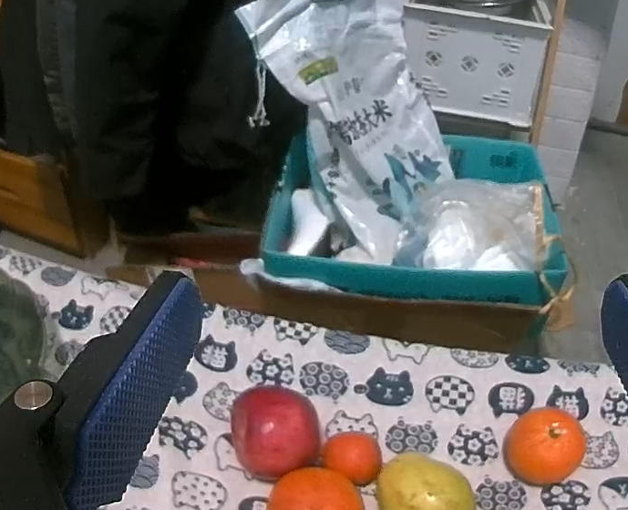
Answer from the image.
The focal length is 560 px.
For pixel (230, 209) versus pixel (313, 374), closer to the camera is pixel (313, 374).
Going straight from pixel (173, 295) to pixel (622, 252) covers 128 cm.
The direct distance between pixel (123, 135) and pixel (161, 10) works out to 18 cm.
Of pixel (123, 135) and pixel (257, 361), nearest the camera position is pixel (257, 361).
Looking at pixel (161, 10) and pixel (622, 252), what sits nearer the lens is pixel (161, 10).
